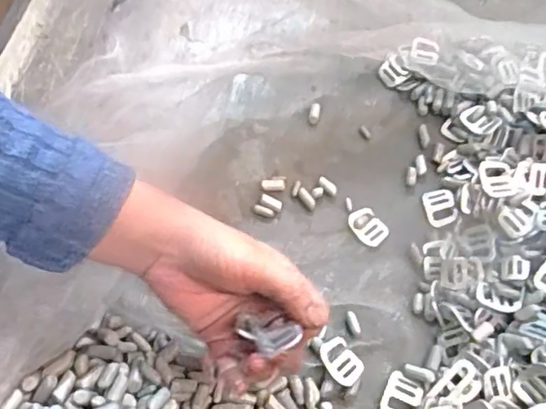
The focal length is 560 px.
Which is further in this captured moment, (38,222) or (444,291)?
(444,291)

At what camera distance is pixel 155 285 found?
0.343 meters

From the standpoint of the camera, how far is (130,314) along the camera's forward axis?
1.336 feet

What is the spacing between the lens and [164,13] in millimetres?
564

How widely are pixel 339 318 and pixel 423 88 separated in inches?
9.45

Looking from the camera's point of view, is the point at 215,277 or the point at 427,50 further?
the point at 427,50

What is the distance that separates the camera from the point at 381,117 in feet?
1.739

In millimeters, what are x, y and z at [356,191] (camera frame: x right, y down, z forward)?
(74, -11, 497)

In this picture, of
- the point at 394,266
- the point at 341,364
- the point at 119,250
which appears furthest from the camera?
the point at 394,266

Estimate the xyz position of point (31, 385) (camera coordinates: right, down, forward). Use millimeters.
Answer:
(-150, 112, 346)

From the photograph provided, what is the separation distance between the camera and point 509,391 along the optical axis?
1.284 ft

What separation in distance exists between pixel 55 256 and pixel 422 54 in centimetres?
39.3

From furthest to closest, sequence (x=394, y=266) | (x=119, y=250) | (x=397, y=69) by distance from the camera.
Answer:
1. (x=397, y=69)
2. (x=394, y=266)
3. (x=119, y=250)

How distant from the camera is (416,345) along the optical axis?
43.1cm

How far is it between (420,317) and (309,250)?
0.102 m

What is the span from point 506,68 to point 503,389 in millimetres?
296

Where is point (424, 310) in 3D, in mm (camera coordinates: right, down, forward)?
(118, 82, 437)

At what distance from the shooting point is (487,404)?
386 millimetres

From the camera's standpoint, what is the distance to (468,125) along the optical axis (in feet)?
1.676

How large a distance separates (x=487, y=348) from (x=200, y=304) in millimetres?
214

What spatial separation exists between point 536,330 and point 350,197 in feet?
0.592

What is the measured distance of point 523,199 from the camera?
0.453 meters

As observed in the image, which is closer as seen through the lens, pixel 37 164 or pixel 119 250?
pixel 37 164
